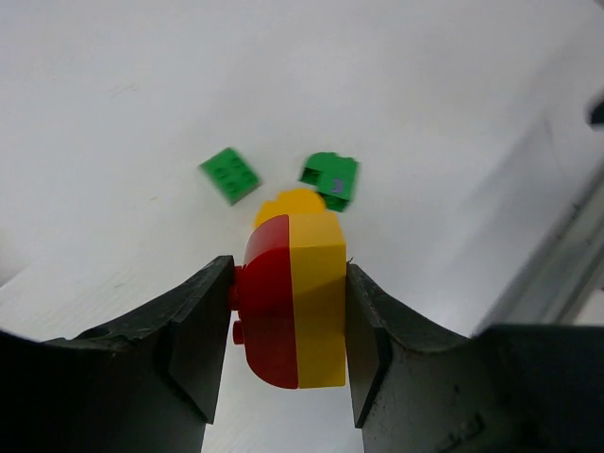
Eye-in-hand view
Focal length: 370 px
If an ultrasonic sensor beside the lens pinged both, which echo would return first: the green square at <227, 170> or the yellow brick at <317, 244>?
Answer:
The yellow brick.
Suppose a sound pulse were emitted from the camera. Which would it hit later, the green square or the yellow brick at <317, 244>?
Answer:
The green square.
